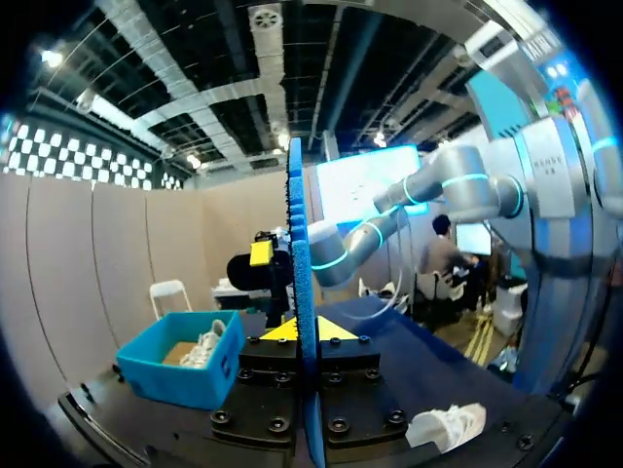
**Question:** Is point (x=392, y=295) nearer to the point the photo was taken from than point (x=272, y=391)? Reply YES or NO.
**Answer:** NO

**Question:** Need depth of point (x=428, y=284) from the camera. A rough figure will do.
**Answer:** 1.8 m

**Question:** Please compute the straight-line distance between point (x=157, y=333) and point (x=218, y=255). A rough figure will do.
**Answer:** 2.1 m

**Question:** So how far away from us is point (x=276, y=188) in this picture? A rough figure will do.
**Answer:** 2.4 m

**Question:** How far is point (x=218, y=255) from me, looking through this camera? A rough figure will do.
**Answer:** 2.5 m

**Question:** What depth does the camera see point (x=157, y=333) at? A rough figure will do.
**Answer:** 0.5 m

